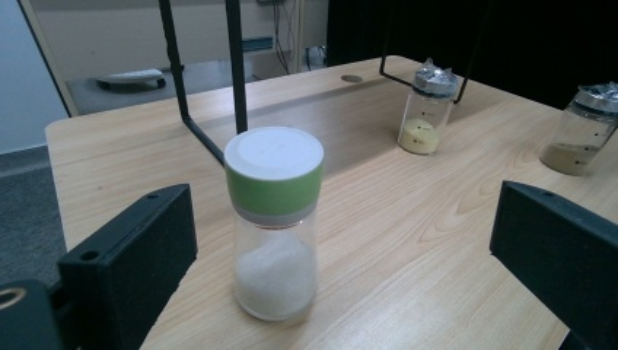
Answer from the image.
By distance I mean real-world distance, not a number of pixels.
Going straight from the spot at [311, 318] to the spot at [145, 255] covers 9.1 inches.
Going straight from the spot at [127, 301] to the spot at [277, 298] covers 7.6 inches.
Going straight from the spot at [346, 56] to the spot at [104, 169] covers 60.7 inches.
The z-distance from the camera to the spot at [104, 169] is 17.1 inches.
